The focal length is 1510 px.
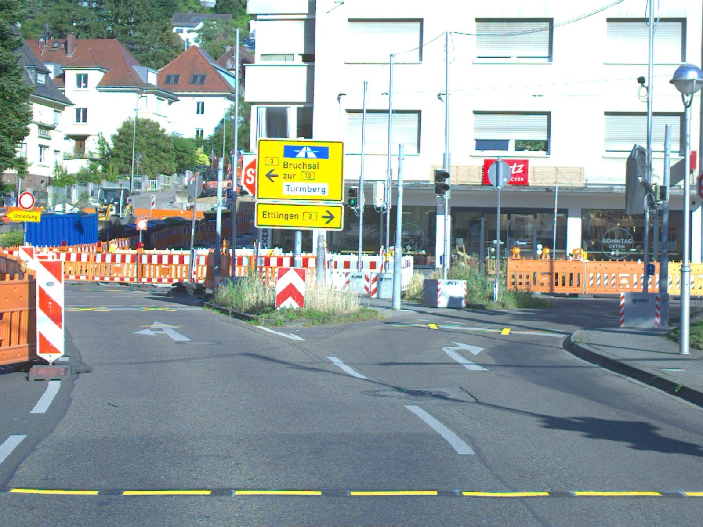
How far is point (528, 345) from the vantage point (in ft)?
74.5

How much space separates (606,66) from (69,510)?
41.5 metres

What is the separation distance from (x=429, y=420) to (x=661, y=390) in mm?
4081

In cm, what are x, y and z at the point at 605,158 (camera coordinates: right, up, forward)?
(812, 334, 4809)

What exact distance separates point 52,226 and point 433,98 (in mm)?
17264

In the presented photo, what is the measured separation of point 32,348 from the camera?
16621 millimetres

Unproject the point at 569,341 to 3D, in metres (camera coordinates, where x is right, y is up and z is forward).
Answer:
(3.41, -1.22, 23.64)

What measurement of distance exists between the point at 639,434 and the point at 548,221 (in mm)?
36739

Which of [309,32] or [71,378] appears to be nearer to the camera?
[71,378]

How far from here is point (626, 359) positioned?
61.8 feet

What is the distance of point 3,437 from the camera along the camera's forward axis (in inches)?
450

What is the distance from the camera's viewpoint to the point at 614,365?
19.4 meters

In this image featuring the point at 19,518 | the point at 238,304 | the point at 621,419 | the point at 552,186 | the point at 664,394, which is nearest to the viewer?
the point at 19,518

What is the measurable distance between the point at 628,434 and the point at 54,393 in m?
5.77

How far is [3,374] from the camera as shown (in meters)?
16.8

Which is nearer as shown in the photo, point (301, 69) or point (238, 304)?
point (238, 304)

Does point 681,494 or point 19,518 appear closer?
point 19,518

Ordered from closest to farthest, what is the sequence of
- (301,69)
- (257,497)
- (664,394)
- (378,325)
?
(257,497), (664,394), (378,325), (301,69)

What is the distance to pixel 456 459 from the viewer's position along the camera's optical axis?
34.8ft

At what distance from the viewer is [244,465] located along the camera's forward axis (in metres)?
10.2

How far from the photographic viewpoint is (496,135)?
48.9m

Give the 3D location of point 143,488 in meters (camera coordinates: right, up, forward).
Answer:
(-1.29, -1.38, 9.32)

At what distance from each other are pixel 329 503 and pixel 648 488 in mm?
2119
